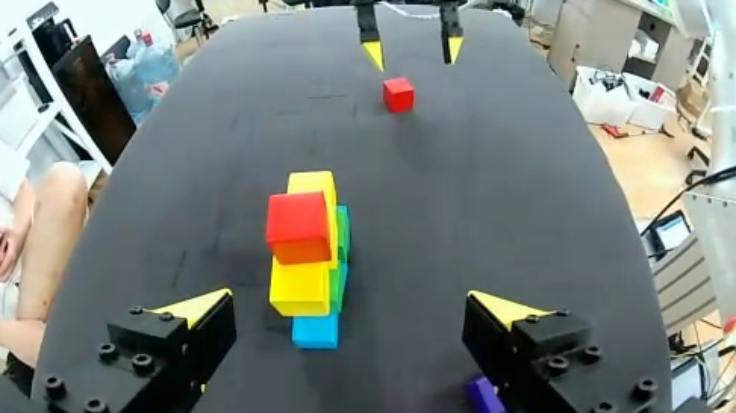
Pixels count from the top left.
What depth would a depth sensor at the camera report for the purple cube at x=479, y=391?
~16.9 cm.
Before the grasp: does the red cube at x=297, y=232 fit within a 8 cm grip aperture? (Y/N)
Y.
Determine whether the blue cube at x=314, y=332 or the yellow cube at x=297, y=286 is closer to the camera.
The yellow cube.
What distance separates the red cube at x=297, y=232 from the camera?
~15.8 cm.
